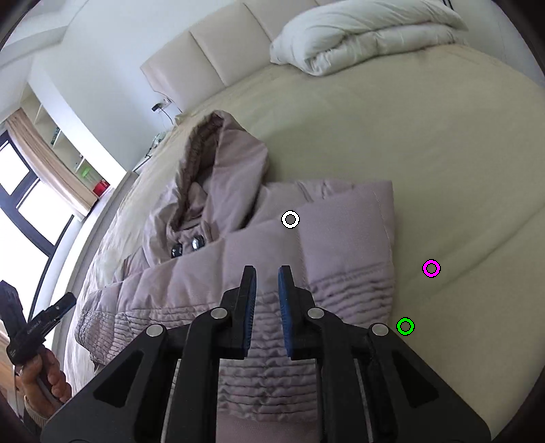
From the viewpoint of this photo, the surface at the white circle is 0.18 meters away.
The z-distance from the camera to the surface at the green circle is 0.12 meters.
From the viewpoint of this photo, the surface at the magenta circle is 0.13 meters away.
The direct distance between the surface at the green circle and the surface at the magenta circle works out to 0.05 meters.
